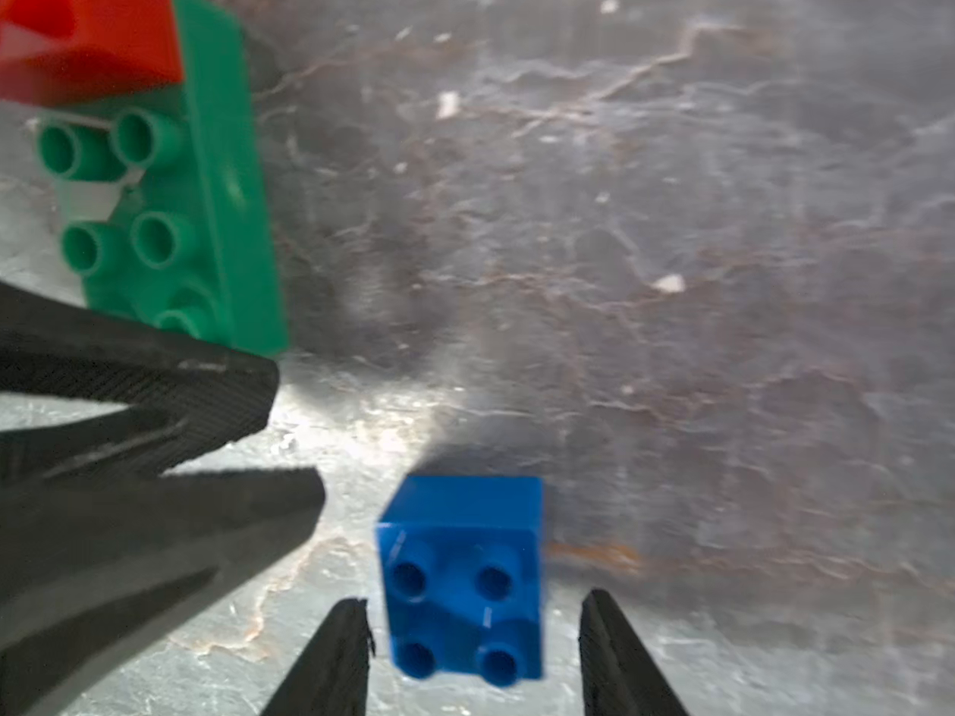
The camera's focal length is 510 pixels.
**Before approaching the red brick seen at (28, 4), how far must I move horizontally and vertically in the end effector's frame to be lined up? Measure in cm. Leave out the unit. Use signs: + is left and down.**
(5.9, -9.6)

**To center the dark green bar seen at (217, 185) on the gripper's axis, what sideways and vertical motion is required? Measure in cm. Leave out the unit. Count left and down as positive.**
(4.7, -7.2)

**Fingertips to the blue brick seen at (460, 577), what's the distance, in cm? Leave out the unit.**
1.1

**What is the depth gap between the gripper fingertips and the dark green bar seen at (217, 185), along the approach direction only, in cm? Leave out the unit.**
3.3

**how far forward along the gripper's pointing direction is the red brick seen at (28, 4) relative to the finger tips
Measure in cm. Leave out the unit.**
1.6

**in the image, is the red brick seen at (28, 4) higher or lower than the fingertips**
higher

